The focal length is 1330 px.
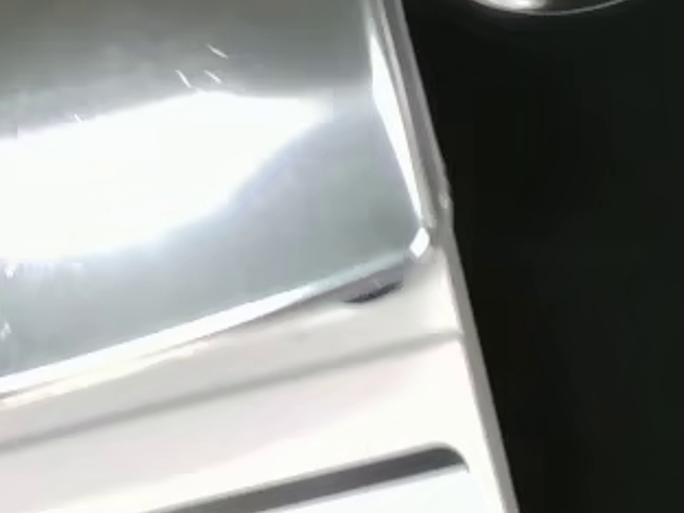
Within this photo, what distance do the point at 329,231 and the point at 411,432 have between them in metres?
0.048

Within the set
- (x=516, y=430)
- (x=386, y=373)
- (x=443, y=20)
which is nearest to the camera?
(x=386, y=373)

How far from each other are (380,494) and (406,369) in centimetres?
2.8

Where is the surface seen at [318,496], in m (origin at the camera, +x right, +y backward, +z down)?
(-0.005, -0.288, 0.052)

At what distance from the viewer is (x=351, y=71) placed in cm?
31.3

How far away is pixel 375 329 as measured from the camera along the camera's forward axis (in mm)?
296

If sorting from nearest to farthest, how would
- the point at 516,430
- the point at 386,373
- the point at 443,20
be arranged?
the point at 386,373
the point at 516,430
the point at 443,20

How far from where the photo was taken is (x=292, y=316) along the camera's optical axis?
30.1 centimetres

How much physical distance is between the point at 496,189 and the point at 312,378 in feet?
0.279

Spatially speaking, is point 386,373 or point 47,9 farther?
point 47,9

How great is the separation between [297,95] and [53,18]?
0.073 m

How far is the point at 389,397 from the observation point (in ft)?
0.952

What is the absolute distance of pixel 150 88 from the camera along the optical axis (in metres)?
0.326

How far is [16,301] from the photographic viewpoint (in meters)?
0.306

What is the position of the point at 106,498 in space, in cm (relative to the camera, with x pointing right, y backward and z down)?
(-5.2, -29.7, 5.4)

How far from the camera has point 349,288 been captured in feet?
0.940

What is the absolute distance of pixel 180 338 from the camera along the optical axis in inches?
11.41

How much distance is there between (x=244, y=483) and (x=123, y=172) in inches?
3.14

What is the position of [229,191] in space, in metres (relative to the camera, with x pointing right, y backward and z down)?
(-0.026, -0.307, -0.015)

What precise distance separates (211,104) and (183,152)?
1.4 centimetres

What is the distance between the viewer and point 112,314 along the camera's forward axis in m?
0.298

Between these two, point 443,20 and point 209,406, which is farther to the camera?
point 443,20
